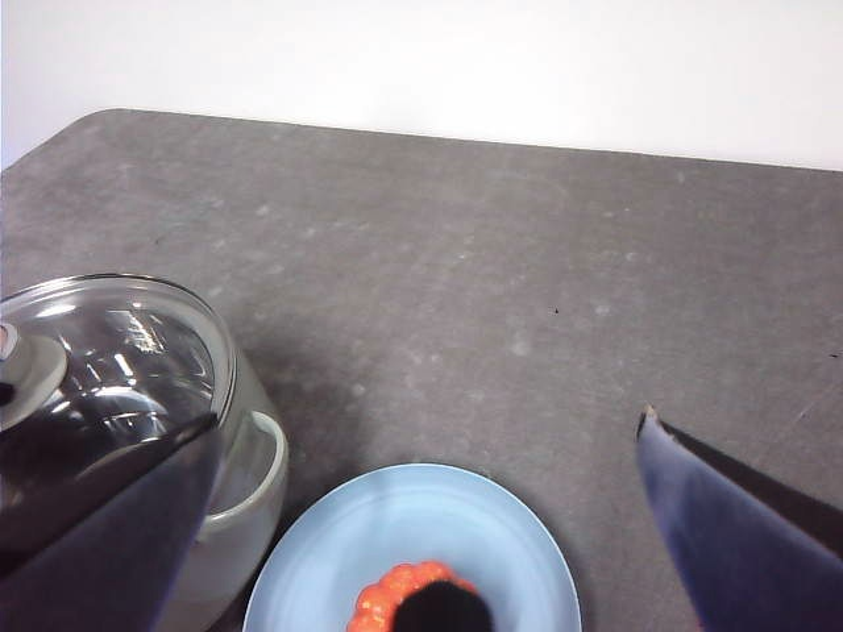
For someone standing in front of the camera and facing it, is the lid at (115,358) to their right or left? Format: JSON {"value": "right"}
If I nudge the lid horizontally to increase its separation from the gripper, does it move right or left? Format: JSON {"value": "left"}
